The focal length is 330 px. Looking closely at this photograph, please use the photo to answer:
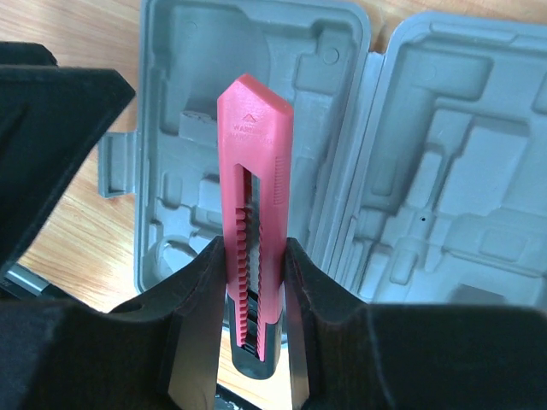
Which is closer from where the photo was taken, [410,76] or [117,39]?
[410,76]

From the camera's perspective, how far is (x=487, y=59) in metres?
0.151

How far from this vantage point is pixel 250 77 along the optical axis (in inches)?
3.74

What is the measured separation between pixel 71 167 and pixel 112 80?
0.112 ft

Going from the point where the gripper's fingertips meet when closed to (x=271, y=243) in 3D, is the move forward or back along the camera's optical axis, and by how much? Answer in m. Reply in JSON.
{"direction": "back", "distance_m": 0.030}

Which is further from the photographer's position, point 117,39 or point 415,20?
point 117,39

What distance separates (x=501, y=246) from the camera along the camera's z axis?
6.80 inches

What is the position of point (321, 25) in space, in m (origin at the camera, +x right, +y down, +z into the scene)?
(0.024, -0.085, 0.159)

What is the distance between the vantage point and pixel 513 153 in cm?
15.3

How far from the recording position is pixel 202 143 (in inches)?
7.56

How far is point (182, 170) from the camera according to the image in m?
0.213

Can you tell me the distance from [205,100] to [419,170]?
0.128 metres

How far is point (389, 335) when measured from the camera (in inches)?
1.24

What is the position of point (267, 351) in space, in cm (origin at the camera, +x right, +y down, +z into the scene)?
(-0.2, 7.1, 15.8)

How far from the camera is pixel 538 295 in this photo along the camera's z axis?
17.7 centimetres

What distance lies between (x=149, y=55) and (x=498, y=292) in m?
0.236

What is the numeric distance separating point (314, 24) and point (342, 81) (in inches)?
1.25

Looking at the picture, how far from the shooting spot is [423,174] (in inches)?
6.58

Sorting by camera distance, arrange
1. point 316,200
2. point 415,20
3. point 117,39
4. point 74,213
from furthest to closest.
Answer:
point 74,213 > point 117,39 > point 316,200 > point 415,20

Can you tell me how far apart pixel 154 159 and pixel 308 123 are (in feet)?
0.331

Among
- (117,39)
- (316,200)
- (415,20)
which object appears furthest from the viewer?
(117,39)

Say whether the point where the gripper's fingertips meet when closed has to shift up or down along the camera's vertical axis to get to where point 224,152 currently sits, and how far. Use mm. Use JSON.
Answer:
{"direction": "up", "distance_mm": 35}

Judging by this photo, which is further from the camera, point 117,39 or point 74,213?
point 74,213

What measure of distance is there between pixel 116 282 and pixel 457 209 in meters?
0.255

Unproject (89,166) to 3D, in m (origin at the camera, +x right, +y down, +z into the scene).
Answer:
(-0.136, -0.027, 0.246)

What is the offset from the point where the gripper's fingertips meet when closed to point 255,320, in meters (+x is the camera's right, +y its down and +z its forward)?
(0.000, 0.035, 0.003)

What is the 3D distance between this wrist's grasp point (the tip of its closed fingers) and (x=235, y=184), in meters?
0.047
